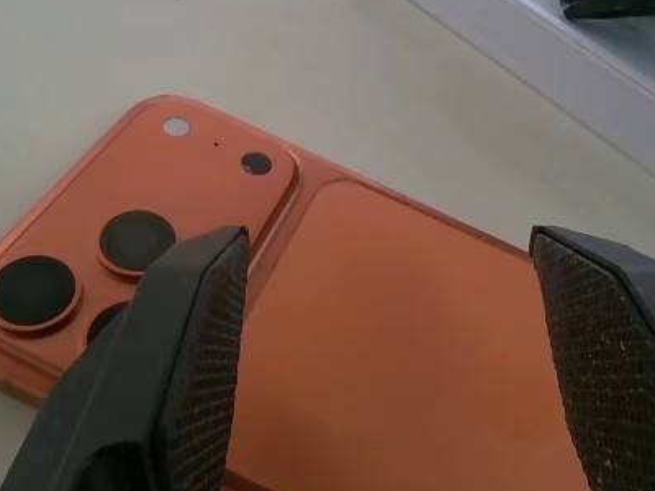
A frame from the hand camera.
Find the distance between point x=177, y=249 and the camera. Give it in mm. 89 mm.
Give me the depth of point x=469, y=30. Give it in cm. 22.3 cm.
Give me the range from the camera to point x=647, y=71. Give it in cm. 22.7 cm.
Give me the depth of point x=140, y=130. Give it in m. 0.147 m.
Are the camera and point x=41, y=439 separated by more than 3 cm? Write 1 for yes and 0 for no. 1
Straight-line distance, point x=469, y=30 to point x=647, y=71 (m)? 0.067 m.
